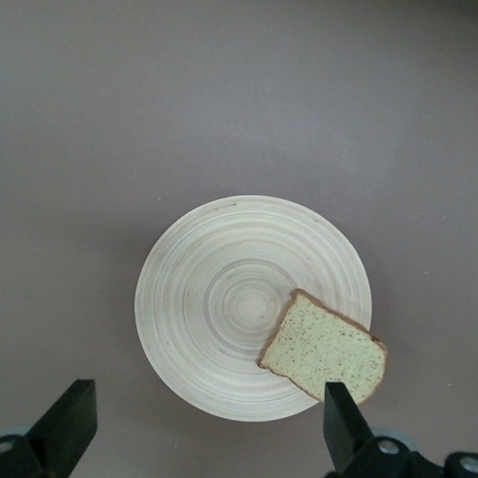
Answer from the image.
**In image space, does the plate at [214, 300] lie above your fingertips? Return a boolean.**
True.

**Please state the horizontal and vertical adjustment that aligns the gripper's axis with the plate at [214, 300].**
Move the gripper 1.9 centimeters left and 4.4 centimeters down.

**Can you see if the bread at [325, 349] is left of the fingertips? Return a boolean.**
False

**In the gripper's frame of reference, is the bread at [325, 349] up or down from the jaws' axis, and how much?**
It's 9.8 centimeters down in the gripper's frame.

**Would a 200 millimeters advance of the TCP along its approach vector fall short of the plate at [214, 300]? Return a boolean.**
True

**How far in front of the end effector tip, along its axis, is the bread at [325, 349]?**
The bread at [325, 349] is 31.2 centimeters ahead.

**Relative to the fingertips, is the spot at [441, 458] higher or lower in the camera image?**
The spot at [441, 458] is lower in the camera image.

